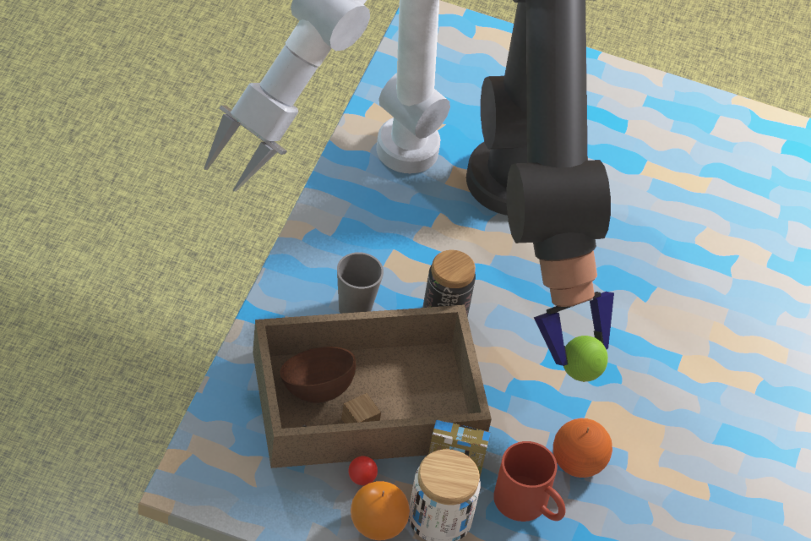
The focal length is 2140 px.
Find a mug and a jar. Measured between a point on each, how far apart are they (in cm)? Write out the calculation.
Mug: pixel (527, 483), depth ≈ 294.8 cm
Jar: pixel (444, 496), depth ≈ 279.4 cm
Offset in the image plane ≈ 11.7 cm
Depth offset = 294.8 - 279.4 = 15.4 cm
Straight-line distance = √(offset in the image plane² + depth offset²) = √(11.7² + 15.4²) = 19.3 cm
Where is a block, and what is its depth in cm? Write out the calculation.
Location: (360, 410)
Opposite edges: (343, 409), (376, 406)
Apparent size = √((376 - 343)² + (409 - 406)²) = 33 px
True size ≈ 4.6 cm
Distance = focal length × true size / apparent size = 2140 × 4.6 / 33 = 298.3 cm
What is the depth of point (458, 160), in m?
3.325
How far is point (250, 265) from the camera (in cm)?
417.6
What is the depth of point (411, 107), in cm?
320.2
